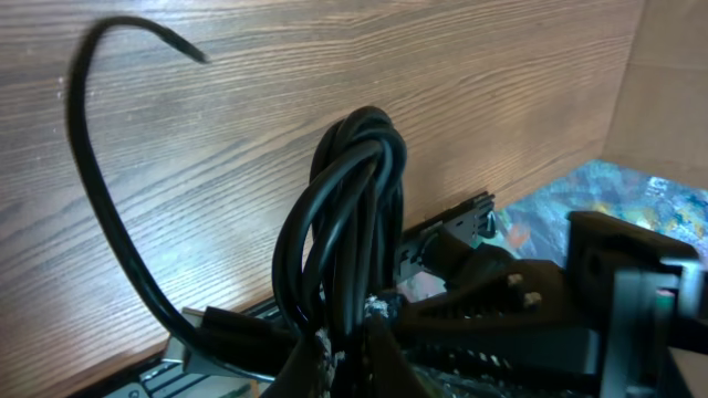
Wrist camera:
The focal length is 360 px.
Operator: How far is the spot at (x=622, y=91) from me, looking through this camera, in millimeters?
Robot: 753
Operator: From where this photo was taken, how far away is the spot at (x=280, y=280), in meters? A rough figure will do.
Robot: 0.09
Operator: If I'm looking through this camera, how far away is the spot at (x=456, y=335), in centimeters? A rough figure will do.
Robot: 14
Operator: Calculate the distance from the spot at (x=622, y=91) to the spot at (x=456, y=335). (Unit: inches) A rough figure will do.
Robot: 34
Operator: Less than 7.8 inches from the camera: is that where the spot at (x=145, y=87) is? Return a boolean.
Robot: false
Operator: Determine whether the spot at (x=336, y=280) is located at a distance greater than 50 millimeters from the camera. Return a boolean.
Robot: true
